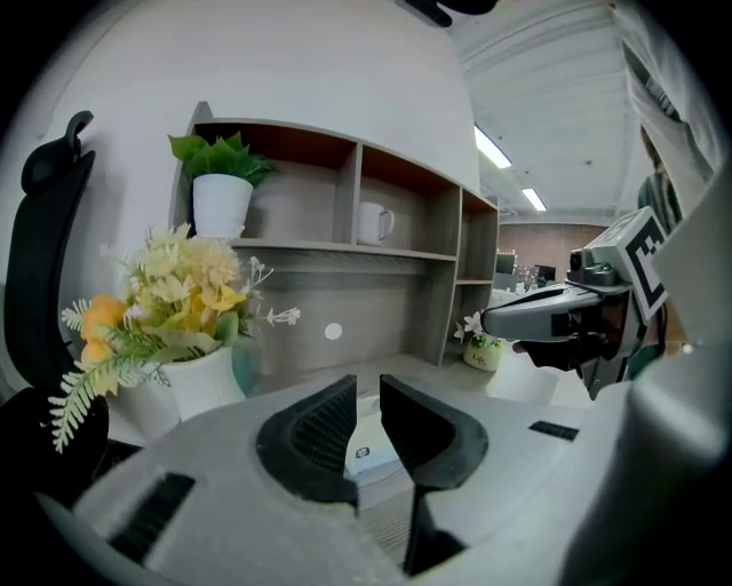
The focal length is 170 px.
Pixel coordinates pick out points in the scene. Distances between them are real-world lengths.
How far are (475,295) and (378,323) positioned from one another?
0.42 metres

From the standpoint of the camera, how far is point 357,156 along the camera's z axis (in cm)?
27.2

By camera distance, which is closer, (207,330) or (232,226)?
(207,330)

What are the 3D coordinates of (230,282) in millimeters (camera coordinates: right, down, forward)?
(-118, -9, 127)

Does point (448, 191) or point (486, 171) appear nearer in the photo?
point (448, 191)

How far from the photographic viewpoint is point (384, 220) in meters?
0.35

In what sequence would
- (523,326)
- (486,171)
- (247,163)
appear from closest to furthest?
(523,326) → (247,163) → (486,171)

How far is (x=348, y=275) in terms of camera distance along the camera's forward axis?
1.467ft

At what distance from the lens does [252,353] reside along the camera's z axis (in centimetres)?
37.1

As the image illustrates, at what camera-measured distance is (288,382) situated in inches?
15.13

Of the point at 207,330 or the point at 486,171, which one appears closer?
the point at 207,330

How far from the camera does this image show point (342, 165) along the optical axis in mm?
343

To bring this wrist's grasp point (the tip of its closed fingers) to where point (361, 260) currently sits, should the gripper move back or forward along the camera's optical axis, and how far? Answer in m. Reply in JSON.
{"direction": "forward", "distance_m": 0.331}

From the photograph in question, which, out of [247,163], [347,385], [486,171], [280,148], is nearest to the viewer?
[347,385]

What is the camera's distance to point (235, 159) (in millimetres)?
183

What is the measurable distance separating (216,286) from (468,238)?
780mm

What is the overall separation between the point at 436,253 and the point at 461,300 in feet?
1.01

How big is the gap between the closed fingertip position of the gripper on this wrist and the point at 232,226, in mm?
304

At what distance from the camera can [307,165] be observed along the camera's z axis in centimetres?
34.7

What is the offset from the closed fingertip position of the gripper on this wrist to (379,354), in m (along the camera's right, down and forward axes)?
(0.032, 0.151, 0.437)

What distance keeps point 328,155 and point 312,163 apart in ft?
0.19

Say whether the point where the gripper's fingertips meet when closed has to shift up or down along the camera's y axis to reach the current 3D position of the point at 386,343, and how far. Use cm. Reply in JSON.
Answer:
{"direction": "down", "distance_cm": 11.7}

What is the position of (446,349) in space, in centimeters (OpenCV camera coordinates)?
(30.4, 22.1, 61.0)

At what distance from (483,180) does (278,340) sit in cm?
412.6

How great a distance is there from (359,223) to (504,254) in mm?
2711

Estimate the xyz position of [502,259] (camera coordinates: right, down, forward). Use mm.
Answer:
(1985, -481, 2134)

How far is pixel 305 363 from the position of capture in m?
0.44
